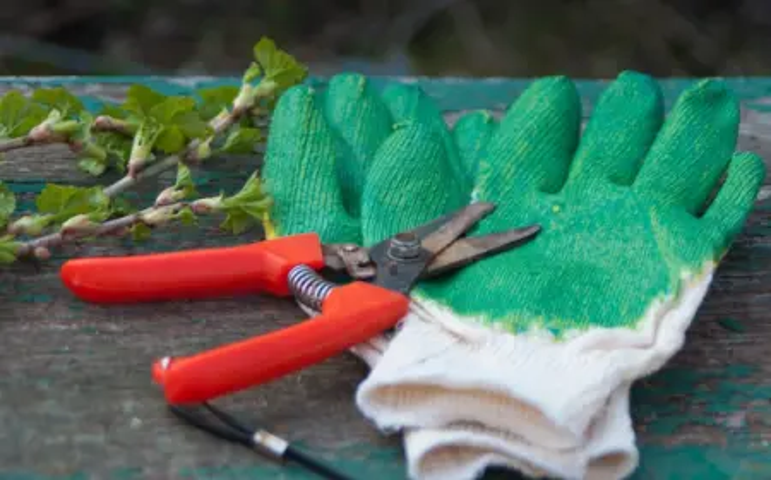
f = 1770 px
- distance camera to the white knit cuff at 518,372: 61.3 centimetres
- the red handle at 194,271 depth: 65.9 centimetres
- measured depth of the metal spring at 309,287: 65.7 centimetres
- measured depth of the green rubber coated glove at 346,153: 75.6 centimetres
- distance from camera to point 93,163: 76.7 centimetres
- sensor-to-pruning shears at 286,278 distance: 67.2 centimetres
